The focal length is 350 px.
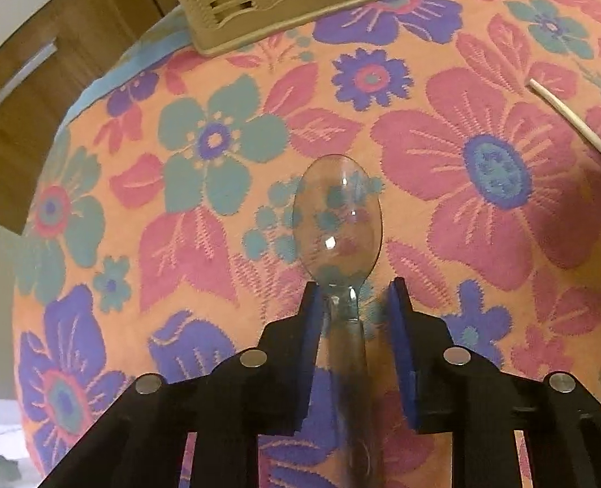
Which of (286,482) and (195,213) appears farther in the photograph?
(195,213)

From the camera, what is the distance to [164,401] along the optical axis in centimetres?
7.1

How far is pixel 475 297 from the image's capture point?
4.79 inches

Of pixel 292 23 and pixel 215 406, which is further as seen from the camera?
pixel 292 23

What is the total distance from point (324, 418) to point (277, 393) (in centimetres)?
5.7

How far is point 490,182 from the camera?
0.133 metres

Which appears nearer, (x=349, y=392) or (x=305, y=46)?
(x=349, y=392)

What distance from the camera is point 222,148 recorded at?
0.163m

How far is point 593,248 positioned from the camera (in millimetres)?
114

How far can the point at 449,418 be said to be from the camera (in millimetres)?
66

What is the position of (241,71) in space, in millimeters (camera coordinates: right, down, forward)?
(-36, -96, 177)

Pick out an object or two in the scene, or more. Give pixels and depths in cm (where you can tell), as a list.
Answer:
- clear spoon [339,220]
- floral cloth [471,183]: 13.4 cm

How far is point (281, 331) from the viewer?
0.318 feet

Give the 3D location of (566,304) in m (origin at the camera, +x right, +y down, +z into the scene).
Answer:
(0.108, 0.029, 0.112)

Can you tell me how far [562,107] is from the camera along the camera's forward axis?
133 mm

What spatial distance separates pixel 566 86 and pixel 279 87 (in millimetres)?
164

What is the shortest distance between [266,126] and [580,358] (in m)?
0.179

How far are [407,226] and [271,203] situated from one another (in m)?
0.058
